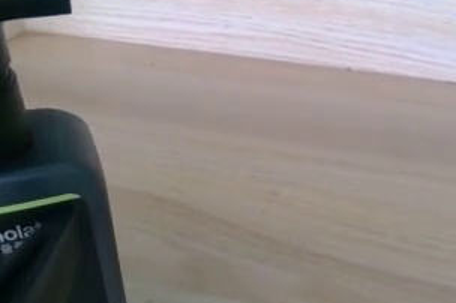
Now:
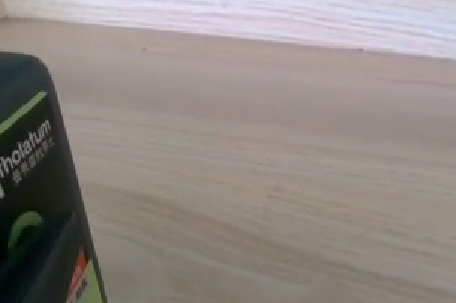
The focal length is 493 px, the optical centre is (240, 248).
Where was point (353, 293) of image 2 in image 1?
[337, 280]
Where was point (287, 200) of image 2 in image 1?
[282, 202]
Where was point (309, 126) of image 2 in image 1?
[302, 138]
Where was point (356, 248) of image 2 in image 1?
[340, 243]
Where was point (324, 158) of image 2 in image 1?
[315, 166]
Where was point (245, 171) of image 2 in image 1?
[246, 177]
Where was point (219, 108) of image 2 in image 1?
[223, 120]
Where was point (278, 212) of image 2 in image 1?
[274, 212]
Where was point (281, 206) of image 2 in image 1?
[277, 207]
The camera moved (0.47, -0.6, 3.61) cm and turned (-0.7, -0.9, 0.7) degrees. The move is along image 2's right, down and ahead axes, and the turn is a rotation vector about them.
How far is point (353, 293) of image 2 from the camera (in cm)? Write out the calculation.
Match in image 1: (337, 280)
Lens distortion: small
Without the rotation = (337, 280) rotated by (0.7, 0.9, -0.7) degrees = (345, 273)
Parallax in y = 273 − 293 = -20 px
Pixels from centre = 273 − 248 = 25 px
Depth = (focal length × move down − pixels from centre × move ahead) ÷ parallax = (493 × (-0.6) − 25 × 3.61) ÷ (-20) = (-295.8 − 90.25) ÷ (-20) = -386.05 ÷ (-20) = 19.3 cm
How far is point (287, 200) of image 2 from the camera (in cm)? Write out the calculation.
Match in image 1: (282, 202)
Lens distortion: small
Without the rotation = (282, 202) rotated by (0.7, 0.9, -0.7) degrees = (289, 195)
Parallax in y = 195 − 200 = -5 px, too small to triangulate
Depth ≈ 23.1 cm
